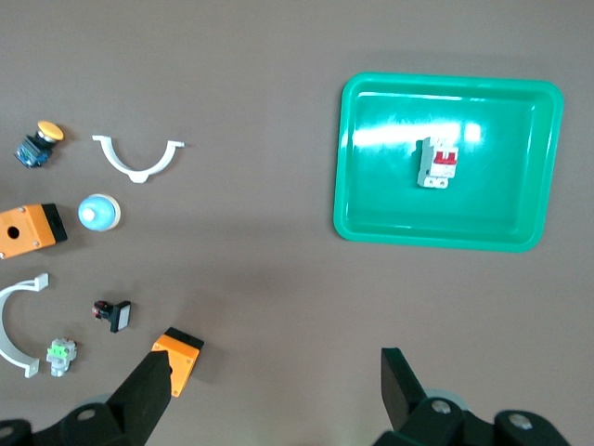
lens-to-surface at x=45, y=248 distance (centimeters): 65.3
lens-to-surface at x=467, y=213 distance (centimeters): 59.5
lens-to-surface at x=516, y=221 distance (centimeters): 59.0
